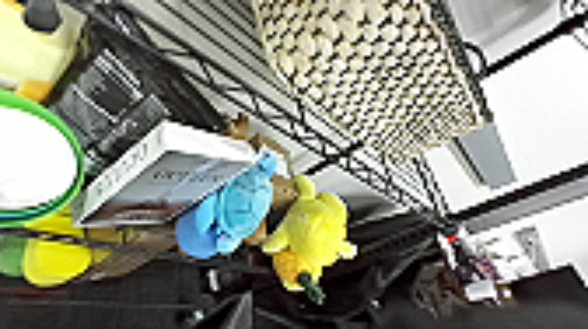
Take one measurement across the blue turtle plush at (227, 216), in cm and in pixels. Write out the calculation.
True size ≈ 22.4 cm
Edges: (184, 251), (272, 182)
Size in pixels = √((272 - 184)² + (251 - 182)²) = 112 px
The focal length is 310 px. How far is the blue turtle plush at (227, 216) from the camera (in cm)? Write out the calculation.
Depth = focal length × true size / size in pixels = 310 × 22.4 / 112 = 62.0 cm
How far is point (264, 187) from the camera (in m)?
0.65
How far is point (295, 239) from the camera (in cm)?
79.5
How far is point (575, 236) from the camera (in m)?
2.76
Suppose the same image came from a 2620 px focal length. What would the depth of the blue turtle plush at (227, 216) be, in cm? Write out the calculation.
Depth = focal length × true size / size in pixels = 2620 × 22.4 / 112 = 524.0 cm
